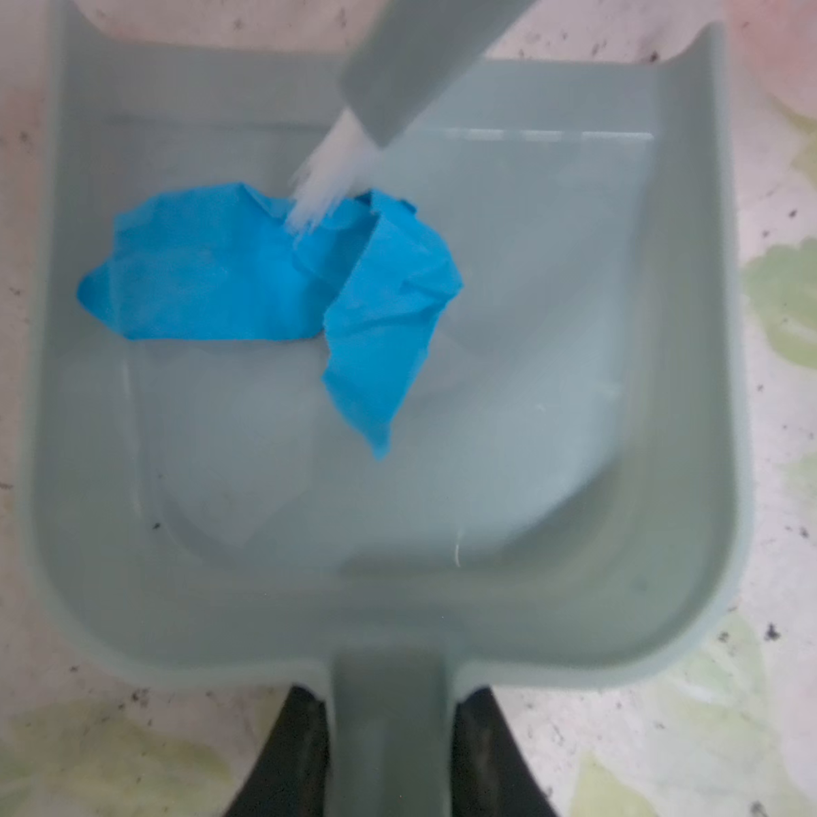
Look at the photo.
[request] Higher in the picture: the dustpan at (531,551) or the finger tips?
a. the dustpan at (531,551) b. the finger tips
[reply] a
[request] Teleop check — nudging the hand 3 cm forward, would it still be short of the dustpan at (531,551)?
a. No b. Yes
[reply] a
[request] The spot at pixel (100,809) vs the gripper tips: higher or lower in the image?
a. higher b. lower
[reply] b
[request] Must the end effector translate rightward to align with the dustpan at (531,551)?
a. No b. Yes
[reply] b
